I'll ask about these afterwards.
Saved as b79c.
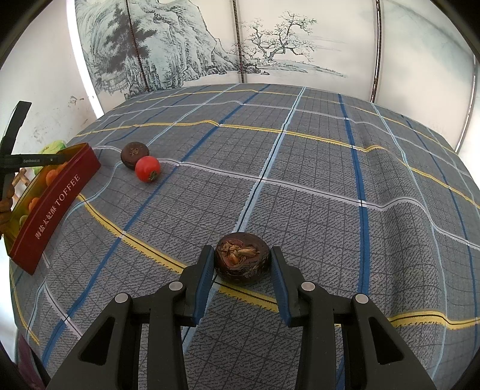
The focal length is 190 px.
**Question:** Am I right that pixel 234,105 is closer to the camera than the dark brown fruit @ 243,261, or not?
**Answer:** no

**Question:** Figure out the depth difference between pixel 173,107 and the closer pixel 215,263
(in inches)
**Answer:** around 10.9 inches

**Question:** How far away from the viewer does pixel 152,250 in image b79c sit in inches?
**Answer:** around 5.5 inches

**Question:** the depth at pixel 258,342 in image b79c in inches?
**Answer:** around 3.5 inches

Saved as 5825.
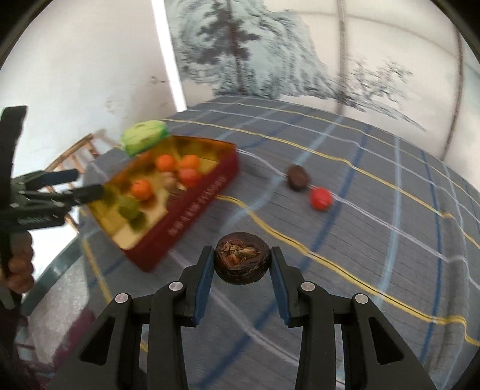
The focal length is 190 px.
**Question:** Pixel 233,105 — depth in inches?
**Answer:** around 25.8 inches

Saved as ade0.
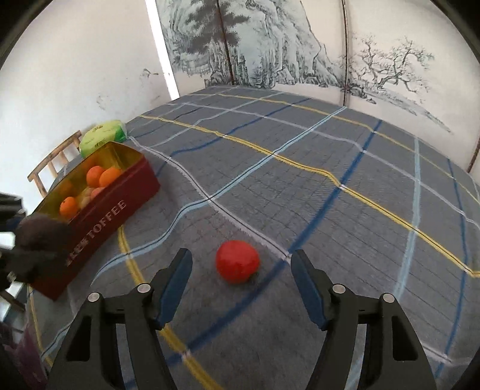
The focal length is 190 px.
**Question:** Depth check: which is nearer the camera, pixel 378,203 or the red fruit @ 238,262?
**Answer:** the red fruit @ 238,262

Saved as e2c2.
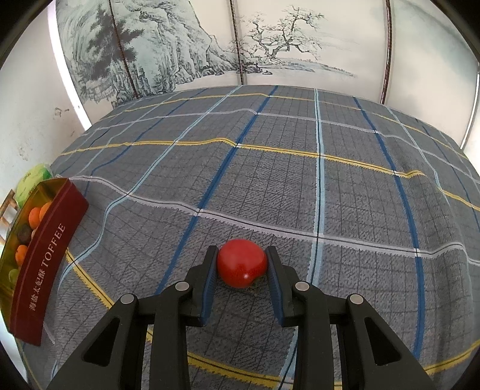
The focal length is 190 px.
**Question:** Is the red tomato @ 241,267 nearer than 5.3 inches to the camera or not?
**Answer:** yes

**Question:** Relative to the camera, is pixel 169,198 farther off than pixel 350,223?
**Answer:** yes

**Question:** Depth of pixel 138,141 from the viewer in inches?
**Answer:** around 11.4 inches

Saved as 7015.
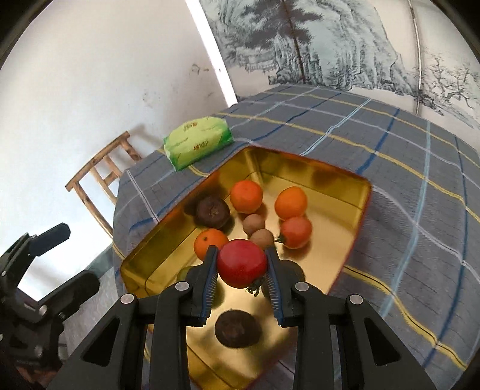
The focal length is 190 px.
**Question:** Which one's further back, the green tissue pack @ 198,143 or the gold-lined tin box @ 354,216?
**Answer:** the green tissue pack

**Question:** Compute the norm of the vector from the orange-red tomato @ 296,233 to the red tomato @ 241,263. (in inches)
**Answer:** around 3.4 inches

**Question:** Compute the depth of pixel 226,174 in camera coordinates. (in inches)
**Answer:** around 9.6 inches

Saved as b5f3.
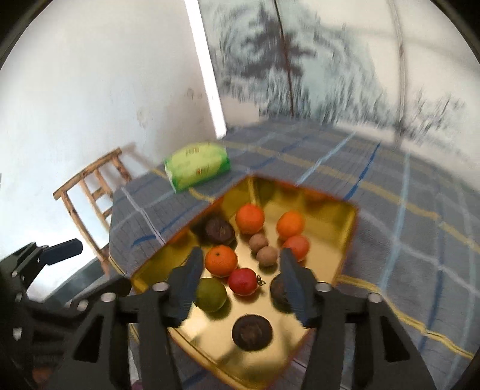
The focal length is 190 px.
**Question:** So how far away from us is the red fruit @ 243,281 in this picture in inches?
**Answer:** around 7.0 inches

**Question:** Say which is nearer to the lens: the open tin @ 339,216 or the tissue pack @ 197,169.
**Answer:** the open tin

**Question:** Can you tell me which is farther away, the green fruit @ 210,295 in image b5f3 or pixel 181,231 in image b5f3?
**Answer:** pixel 181,231 in image b5f3

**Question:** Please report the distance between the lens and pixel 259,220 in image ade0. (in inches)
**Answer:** around 6.7 inches

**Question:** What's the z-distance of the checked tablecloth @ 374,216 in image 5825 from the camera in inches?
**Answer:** around 8.8 inches

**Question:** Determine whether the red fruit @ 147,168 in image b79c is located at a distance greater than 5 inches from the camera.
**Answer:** yes

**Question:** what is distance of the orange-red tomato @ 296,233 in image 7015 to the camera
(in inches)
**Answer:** around 6.6 inches

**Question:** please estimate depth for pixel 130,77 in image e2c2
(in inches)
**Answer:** around 22.5 inches

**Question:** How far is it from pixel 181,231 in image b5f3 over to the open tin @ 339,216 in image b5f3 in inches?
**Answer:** around 8.2 inches

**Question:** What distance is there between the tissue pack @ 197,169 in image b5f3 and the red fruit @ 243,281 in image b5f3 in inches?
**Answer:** around 10.0 inches

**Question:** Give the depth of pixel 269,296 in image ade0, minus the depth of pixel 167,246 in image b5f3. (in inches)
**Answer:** -3.2 inches

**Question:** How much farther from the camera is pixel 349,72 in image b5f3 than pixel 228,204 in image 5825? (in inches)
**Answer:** 8.3 inches

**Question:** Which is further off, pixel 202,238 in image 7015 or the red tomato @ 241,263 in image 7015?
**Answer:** pixel 202,238 in image 7015

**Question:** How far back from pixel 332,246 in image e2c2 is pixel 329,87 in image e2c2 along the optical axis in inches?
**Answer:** around 13.1 inches

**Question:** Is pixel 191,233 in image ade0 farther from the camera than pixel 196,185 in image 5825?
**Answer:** no

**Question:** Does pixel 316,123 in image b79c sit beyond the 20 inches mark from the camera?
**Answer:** no

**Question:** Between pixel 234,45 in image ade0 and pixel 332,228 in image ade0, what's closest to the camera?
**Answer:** pixel 332,228 in image ade0

